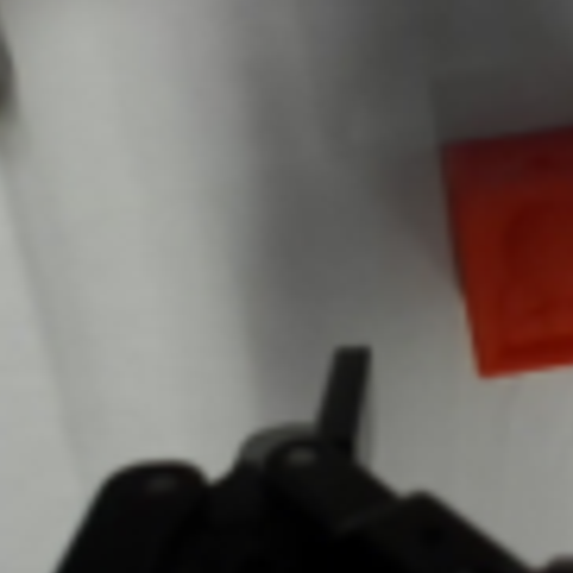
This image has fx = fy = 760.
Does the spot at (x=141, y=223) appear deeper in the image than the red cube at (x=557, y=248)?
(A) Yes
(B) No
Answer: A
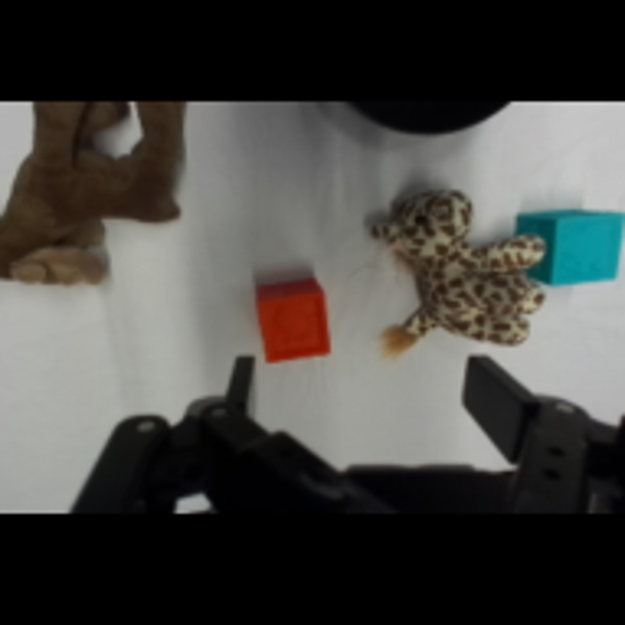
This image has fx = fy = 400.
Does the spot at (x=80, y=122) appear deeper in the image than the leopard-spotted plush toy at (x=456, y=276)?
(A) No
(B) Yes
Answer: A
